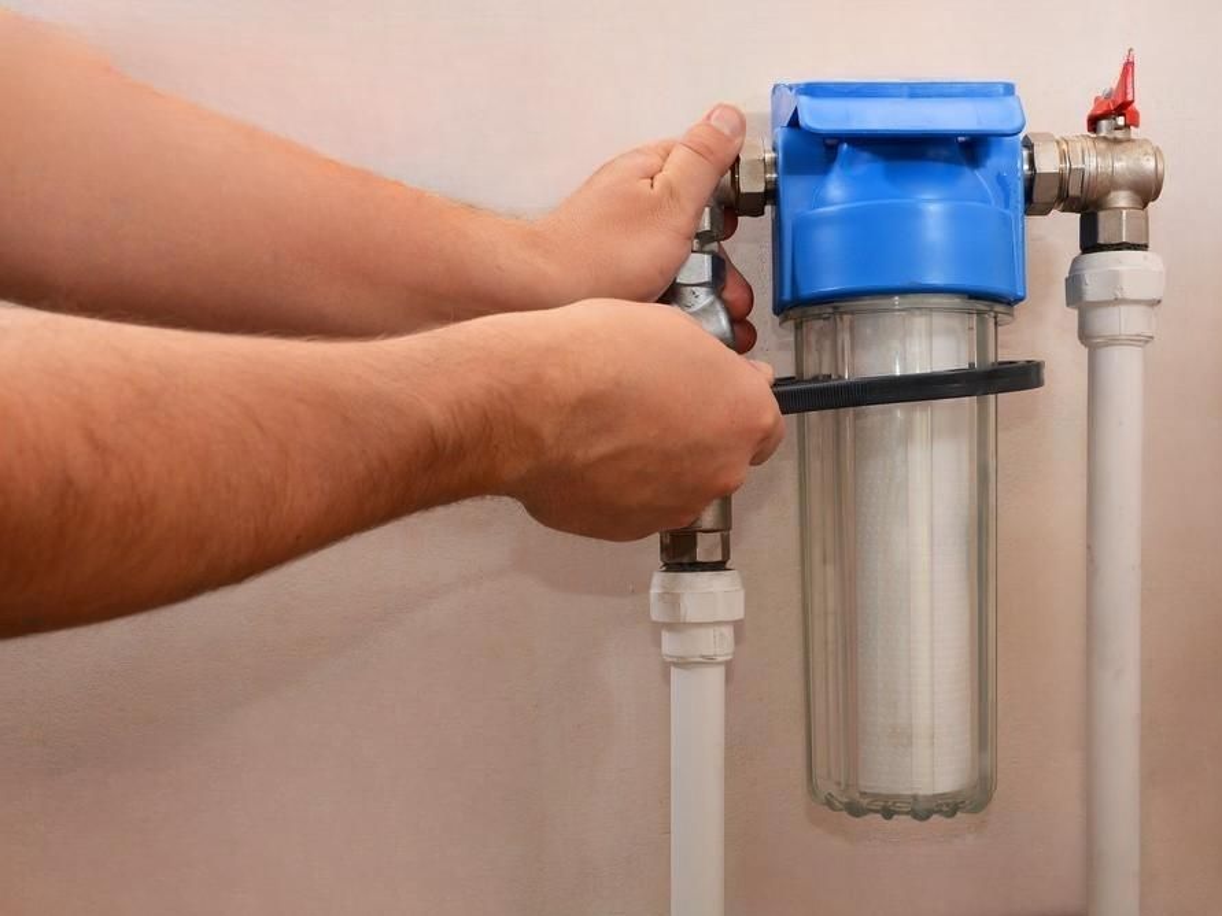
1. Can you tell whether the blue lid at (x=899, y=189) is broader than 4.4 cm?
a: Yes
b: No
a: Yes
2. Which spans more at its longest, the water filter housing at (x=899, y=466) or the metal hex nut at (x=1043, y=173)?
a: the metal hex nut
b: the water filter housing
b: the water filter housing
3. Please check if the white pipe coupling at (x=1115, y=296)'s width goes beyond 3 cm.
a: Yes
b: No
a: Yes
